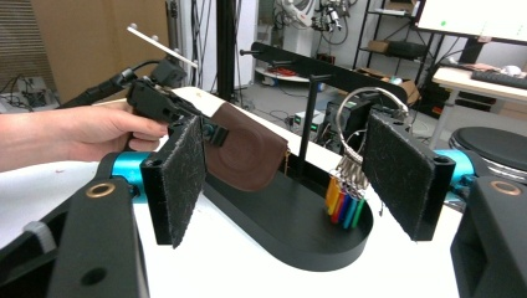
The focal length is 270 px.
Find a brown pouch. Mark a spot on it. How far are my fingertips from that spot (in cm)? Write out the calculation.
Where the fingertips would meet: at (284, 164), depth ≈ 11.2 cm
Brown pouch: at (244, 162), depth ≈ 34.4 cm
Forward = object depth - fingertip depth = 34.4 - 11.2 = 23.2 cm
Right of the fingertips ≈ -3.3 cm
Down from the fingertips ≈ 1.1 cm
Total distance = sqrt(forward^2 + right^2 + down^2) = sqrt(23.2^2 + (-3.3)^2 + 1.1^2) = 23.5 cm
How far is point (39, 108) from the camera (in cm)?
194.3
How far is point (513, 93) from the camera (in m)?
1.065
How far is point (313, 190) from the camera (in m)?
0.415
